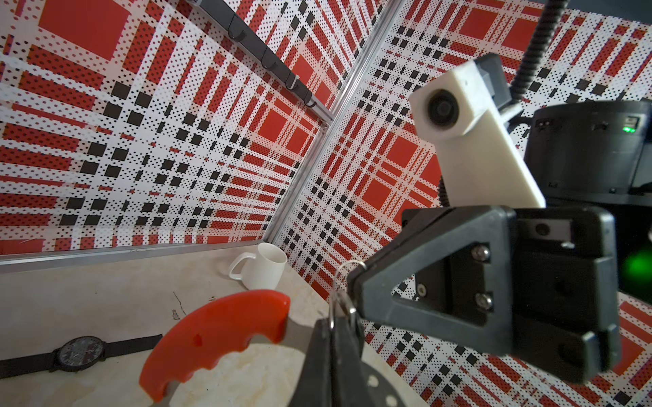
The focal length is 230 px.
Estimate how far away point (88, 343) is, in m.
0.292
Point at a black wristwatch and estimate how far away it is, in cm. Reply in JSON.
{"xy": [82, 351], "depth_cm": 28.3}
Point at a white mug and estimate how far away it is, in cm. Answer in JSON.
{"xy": [261, 272], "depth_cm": 53.1}
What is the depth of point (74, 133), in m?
0.345
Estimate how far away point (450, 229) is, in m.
0.108
